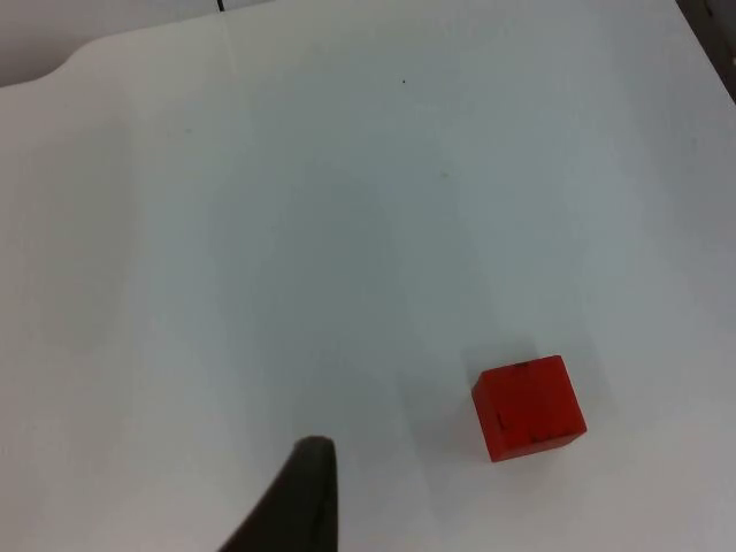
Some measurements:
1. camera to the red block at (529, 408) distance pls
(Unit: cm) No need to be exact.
41 cm
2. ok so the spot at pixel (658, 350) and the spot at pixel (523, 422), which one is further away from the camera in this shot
The spot at pixel (658, 350)
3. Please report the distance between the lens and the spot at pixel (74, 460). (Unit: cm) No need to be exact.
45 cm
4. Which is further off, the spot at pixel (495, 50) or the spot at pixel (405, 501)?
The spot at pixel (495, 50)
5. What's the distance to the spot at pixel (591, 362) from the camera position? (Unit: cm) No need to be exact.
48 cm
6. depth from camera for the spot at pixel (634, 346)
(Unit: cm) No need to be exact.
48 cm
